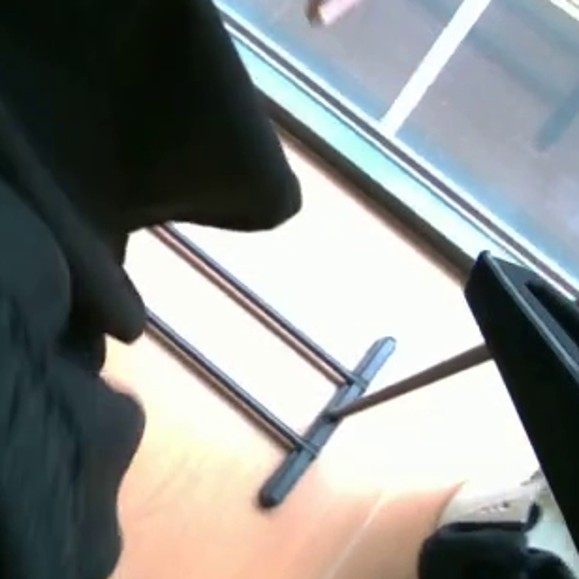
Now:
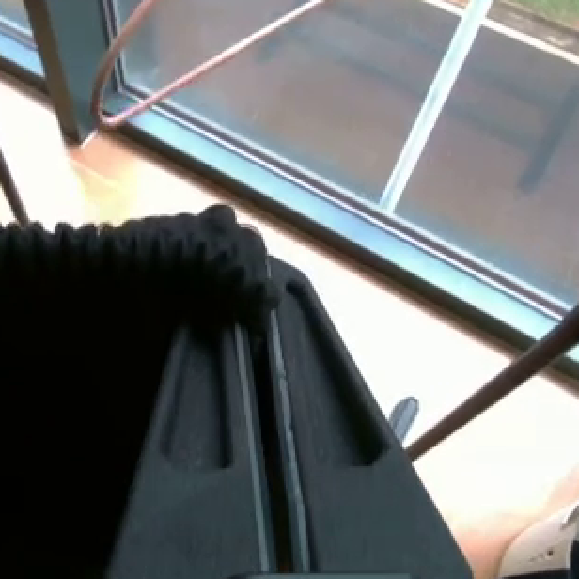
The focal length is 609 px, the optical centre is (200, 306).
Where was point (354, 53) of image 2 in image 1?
out of view
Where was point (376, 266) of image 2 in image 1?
[379, 198]
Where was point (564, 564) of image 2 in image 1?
[520, 519]
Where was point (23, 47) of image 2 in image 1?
out of view
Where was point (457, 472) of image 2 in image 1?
[421, 416]
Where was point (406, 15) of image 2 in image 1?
out of view
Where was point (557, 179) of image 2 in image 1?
out of view
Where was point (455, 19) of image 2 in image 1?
out of view
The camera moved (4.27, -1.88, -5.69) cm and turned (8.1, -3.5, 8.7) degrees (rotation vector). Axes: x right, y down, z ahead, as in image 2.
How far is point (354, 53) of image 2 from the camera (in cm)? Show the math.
In image 1: out of view, so can't triangulate
Estimated depth ≈ 106.7 cm
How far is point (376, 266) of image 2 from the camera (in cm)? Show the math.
In image 1: (379, 198)
Lens distortion: small
With the camera's turn undone = (379, 198) rotated by (-8.1, 3.5, -8.7) degrees = (404, 255)
Shift in x = 404 - 376 = 28 px
Pixels from centre = 404 - 200 = 204 px
Depth = (focal length × move right - pixels from centre × move ahead) / shift = (609 × 4.27 - 204 × (-5.69)) / 28 = (2600.43 - (-1160.76)) / 28 = 3761.19 / 28 = 134.3 cm
